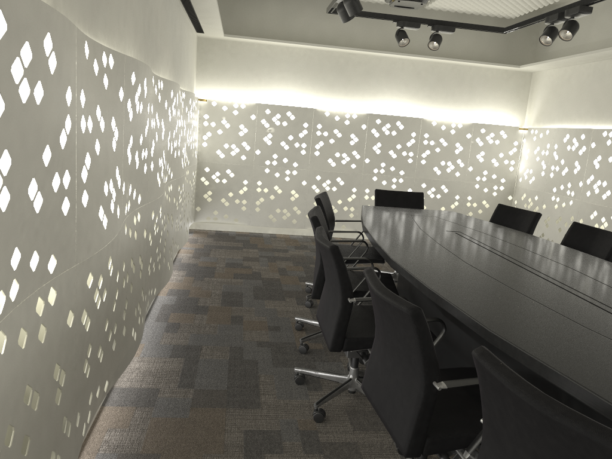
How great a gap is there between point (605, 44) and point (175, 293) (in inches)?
170

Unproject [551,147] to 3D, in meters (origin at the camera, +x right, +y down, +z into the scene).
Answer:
(2.50, -0.83, 5.38)

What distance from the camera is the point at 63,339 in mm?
1458

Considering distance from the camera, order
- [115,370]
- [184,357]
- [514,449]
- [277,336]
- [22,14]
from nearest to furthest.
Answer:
[22,14]
[514,449]
[115,370]
[184,357]
[277,336]

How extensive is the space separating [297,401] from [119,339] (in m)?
0.82

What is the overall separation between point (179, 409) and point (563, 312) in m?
1.54

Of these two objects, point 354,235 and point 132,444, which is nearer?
point 132,444

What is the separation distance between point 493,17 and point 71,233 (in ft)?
18.4

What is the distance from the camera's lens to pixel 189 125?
451 cm

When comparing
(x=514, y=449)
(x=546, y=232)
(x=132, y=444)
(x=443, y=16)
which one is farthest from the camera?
(x=443, y=16)

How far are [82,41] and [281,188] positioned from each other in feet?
14.0

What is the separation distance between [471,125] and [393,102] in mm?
894

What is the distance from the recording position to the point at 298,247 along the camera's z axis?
539 cm

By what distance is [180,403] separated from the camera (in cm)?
226

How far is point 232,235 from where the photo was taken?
568 cm

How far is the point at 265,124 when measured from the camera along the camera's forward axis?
5.72m

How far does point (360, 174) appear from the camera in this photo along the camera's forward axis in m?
5.81

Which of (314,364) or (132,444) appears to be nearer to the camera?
(132,444)

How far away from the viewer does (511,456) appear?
1.12m

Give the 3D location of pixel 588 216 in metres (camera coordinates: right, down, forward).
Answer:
(2.53, -0.11, 4.74)

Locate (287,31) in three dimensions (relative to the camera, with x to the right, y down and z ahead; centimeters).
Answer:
(-19, -208, 556)

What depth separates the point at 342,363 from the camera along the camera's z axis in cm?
279

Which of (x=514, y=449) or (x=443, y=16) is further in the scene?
(x=443, y=16)
